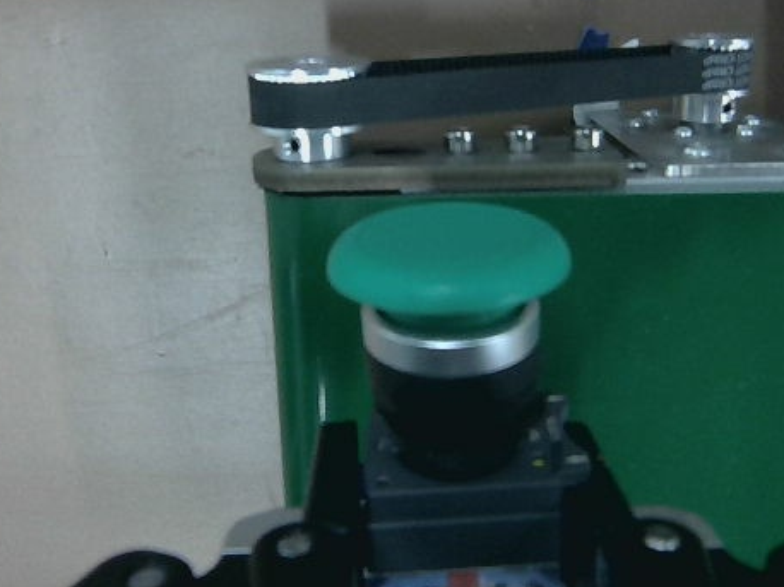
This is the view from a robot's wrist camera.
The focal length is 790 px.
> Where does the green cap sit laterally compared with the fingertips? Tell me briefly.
3 mm to the left to line up with the green cap.
